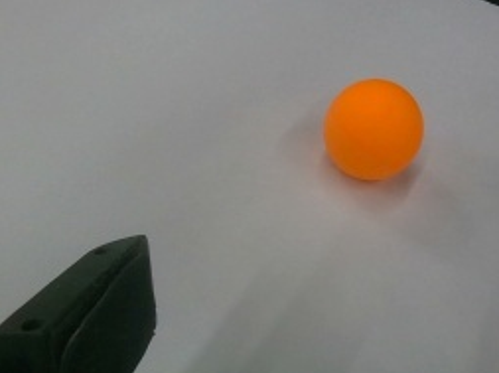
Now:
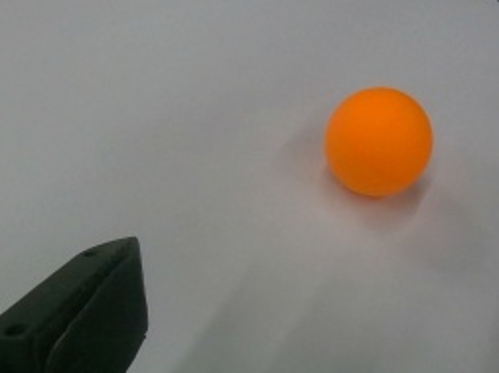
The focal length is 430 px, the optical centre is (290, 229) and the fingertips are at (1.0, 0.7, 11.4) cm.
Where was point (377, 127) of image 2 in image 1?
[372, 114]
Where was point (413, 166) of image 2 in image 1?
[405, 152]
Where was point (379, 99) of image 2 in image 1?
[375, 90]
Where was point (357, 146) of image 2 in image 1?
[353, 132]
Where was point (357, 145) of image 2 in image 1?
[354, 131]
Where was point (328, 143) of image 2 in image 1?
[326, 130]
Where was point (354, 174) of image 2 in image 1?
[350, 160]
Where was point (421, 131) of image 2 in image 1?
[413, 119]
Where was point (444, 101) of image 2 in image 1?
[437, 95]
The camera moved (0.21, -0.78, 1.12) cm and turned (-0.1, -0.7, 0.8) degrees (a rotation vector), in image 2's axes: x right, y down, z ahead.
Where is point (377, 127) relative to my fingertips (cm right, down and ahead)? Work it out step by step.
Same point in image 1: (372, 114)
Lens distortion: small
Corrected for the turn = (372, 114) rotated by (0.1, 0.7, -0.8) degrees = (376, 112)
Parallax in y = 112 - 127 = -15 px
Pixels from centre = 112 - 229 = -117 px
Depth = (focal length * move down - pixels from centre * move ahead) / parallax = (430 * (-0.78) - (-117) * 1.12) / (-15) = (-335.4 - (-131.04)) / (-15) = -204.36 / (-15) = 13.6 cm
Right of the camera = (x - centre x) * depth / focal length = (377 - 290) * 13.6 / 430 = 2.8 cm
Down from the camera = (y - centre y) * depth / focal length = (127 - 229) * 13.6 / 430 = -3.2 cm
Offset = (right, down, depth) - fingertips = (2.8, -3.2, 13.6) - (1.0, 0.7, 11.4) = (1.8, -3.9, 2.2) cm
Between the fingers? no
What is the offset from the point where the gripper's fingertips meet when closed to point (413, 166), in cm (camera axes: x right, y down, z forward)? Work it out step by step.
Same point in image 1: (405, 152)
Lens distortion: small
Corrected for the turn = (405, 152) rotated by (0.1, 0.7, -0.8) degrees = (410, 149)
Parallax in y = 149 - 166 = -17 px
Pixels from centre = 149 - 229 = -80 px
Depth = (focal length * move down - pixels from centre * move ahead) / parallax = (430 * (-0.78) - (-80) * 1.12) / (-17) = (-335.4 - (-89.6)) / (-17) = -245.8 / (-17) = 14.5 cm
Right of the camera = (x - centre x) * depth / focal length = (413 - 290) * 14.5 / 430 = 4.1 cm
Down from the camera = (y - centre y) * depth / focal length = (166 - 229) * 14.5 / 430 = -2.1 cm
Offset = (right, down, depth) - fingertips = (4.1, -2.1, 14.5) - (1.0, 0.7, 11.4) = (3.1, -2.8, 3.1) cm
Between the fingers? no
